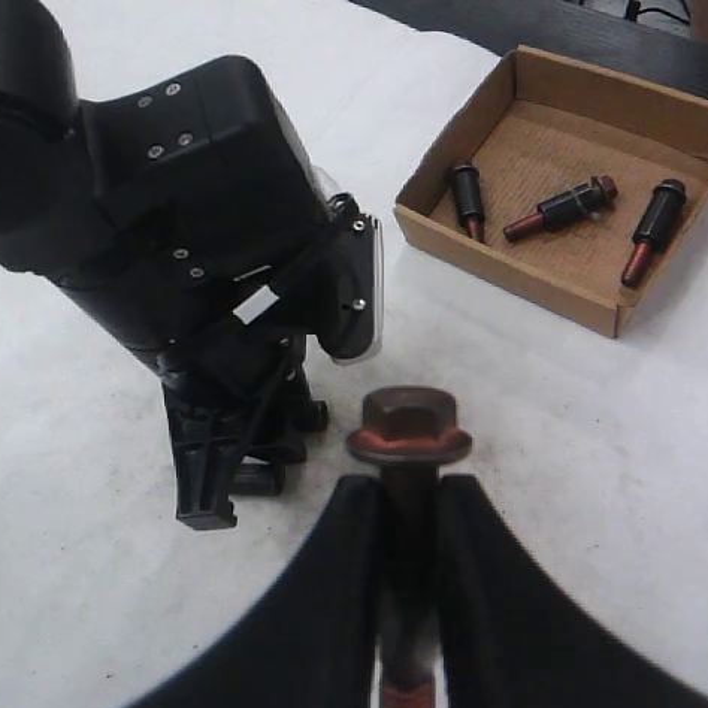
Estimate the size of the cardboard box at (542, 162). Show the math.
Real span ≈ 16.2 cm
Opposite edges: (453, 119), (685, 231)
Span in pixels = √((685 - 453)² + (231 - 119)²) = 258 px
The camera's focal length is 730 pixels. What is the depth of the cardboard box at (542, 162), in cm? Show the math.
Depth = focal length · real span / span in pixels = 730 · 16.2 / 258 = 45.8 cm
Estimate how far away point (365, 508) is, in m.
0.101
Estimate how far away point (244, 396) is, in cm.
33.1
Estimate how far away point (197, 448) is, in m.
0.323
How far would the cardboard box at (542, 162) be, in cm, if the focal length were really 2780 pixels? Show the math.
Depth = focal length · real span / span in pixels = 2780 · 16.2 / 258 = 174.6 cm
